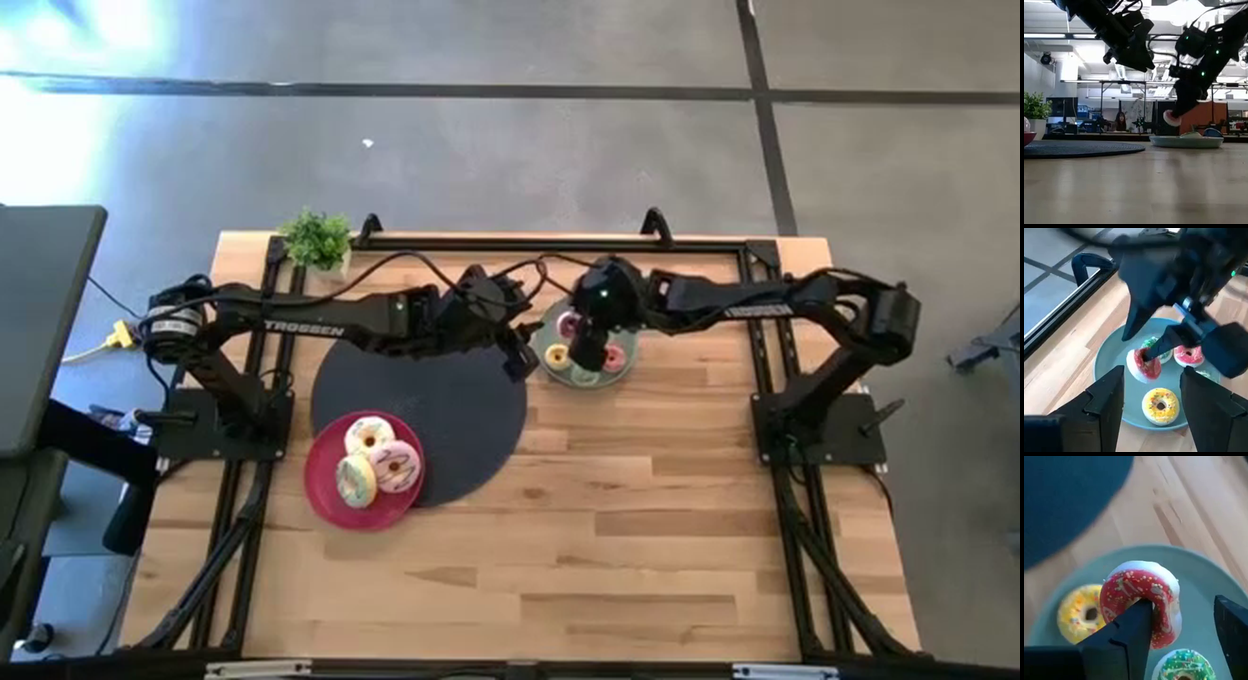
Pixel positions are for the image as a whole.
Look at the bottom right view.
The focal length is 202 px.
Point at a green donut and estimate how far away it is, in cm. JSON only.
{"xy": [1181, 667], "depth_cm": 15.8}
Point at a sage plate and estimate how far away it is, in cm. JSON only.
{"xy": [1206, 590], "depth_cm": 19.2}
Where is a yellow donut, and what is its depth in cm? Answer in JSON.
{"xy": [1082, 614], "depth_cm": 15.7}
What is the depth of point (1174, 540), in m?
0.211
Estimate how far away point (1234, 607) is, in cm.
8.7
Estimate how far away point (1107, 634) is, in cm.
6.4
